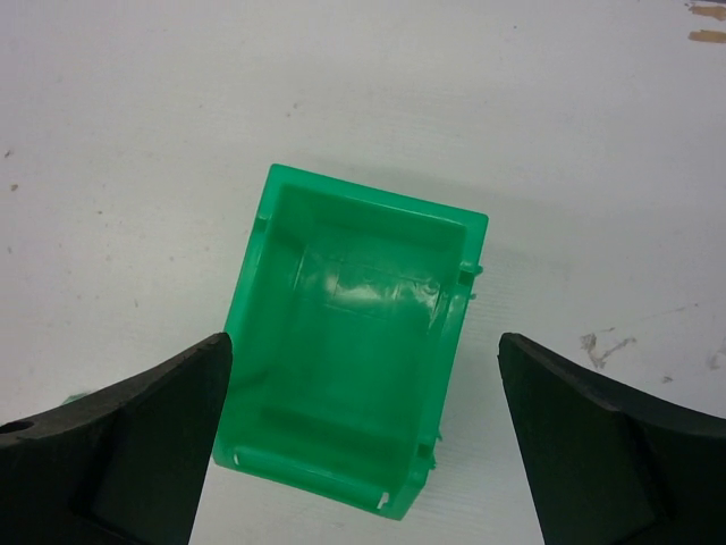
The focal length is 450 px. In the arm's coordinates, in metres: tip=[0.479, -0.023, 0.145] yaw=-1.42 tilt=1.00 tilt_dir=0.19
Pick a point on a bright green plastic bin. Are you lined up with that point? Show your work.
Bright green plastic bin: pixel (354, 290)
Going straight down, the gripper lands at: (383, 334)
Gap right in the image ≈ -0.021 m
Gap up in the image ≈ 0.029 m
Image right, in the arm's axes = (cos(yaw), sin(yaw)) = (cos(-1.42), sin(-1.42)) = (0.150, -0.989)
Image up, in the arm's axes = (-sin(yaw), cos(yaw)) = (0.989, 0.150)
Move = gap right · image right + gap up · image up = -0.021 · (0.150, -0.989) + 0.029 · (0.989, 0.150) = (0.026, 0.025) m
Goal = tip + move = (0.479, -0.023) + (0.026, 0.025) = (0.505, 0.002) m
Distance to move = √(0.026² + 0.025²) = 0.036 m
Lined up (within 0.02 m)? 0.036 ≥ 0.02, so no
